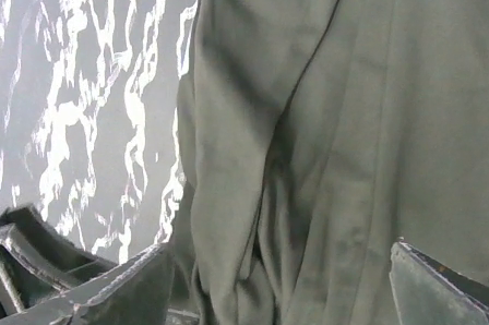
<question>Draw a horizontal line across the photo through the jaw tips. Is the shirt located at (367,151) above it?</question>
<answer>Yes.</answer>
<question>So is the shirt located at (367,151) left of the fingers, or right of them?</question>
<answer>For the shirt located at (367,151), it's right.</answer>
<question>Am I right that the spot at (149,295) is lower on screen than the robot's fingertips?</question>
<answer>Yes.</answer>
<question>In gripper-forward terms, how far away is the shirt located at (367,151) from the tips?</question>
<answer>Looks like 9.6 cm.</answer>
